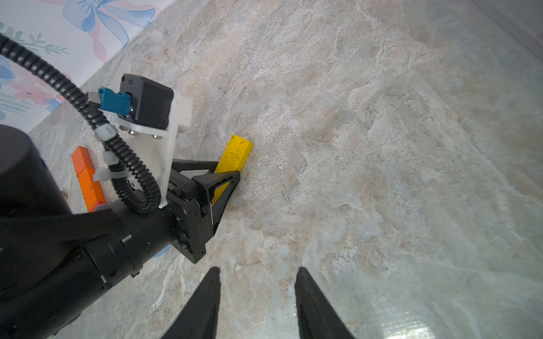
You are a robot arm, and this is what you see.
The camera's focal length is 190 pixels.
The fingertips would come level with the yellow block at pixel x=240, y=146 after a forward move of 177 mm.
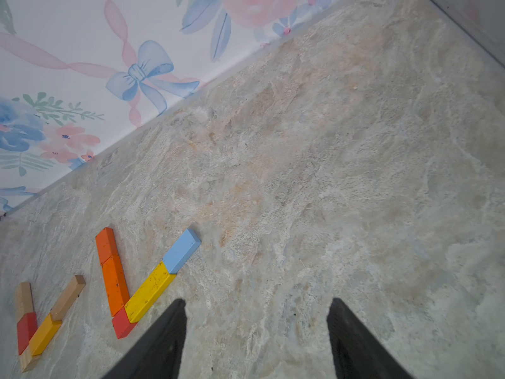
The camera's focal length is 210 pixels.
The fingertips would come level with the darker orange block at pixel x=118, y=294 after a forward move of 171 mm.
